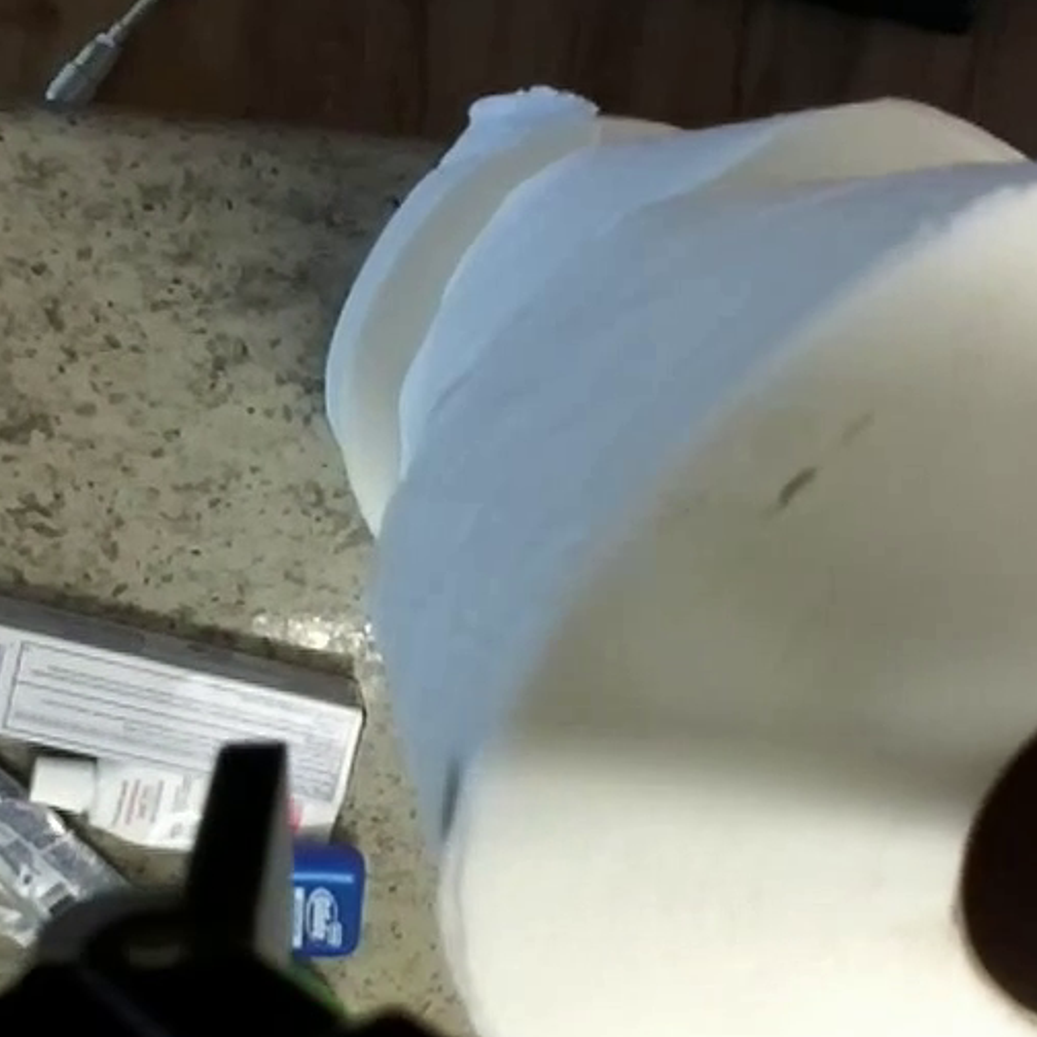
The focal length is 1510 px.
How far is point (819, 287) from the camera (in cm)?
14.0
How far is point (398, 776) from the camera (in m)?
0.51
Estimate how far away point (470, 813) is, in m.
0.14
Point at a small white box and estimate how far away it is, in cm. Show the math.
Position in the image: (50, 677)
Opposite edges: (110, 757), (142, 629)
Span in pixels = √((142 − 110)² + (757 − 629)²) = 132 px
Real span ≈ 4.1 cm
Distance from the camera = focal length × real span ÷ span in pixels = 1510 × 4.1 ÷ 132 = 46.9 cm
